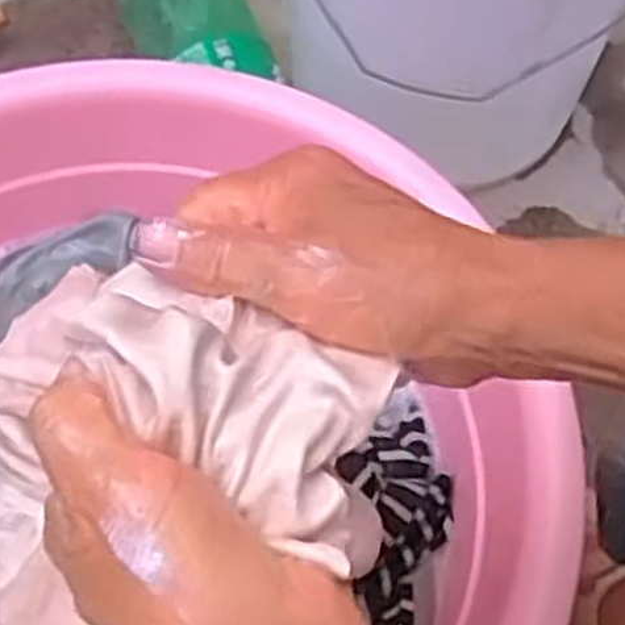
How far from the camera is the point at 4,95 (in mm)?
647

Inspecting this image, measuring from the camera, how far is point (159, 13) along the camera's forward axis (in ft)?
2.751

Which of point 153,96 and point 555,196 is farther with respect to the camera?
point 555,196

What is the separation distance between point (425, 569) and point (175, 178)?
0.966 ft

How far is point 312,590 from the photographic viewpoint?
0.295m

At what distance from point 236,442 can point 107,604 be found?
0.057 metres

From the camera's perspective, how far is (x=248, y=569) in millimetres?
283

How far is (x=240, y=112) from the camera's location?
662 mm

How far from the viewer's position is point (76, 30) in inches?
35.88

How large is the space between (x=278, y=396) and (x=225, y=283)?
4.7cm

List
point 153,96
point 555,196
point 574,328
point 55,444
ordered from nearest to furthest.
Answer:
point 55,444 < point 574,328 < point 153,96 < point 555,196

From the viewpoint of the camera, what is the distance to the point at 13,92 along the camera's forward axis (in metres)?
0.648

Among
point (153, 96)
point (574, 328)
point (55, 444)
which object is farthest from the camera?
point (153, 96)

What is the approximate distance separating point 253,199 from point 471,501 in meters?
0.337

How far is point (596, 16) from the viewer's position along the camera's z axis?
0.714 meters

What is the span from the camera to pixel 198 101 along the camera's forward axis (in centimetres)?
65.9

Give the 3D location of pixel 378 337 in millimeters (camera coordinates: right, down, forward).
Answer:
(20, 7, 326)

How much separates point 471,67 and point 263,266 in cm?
43.5

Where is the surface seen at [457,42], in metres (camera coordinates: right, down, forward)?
(0.098, -0.182, 0.698)

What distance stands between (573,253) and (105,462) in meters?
0.151

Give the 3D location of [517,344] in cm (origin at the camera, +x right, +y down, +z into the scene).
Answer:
(6.2, 0.9, 32.4)

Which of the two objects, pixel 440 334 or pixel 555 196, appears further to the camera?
pixel 555 196

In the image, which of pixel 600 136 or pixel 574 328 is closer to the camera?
pixel 574 328
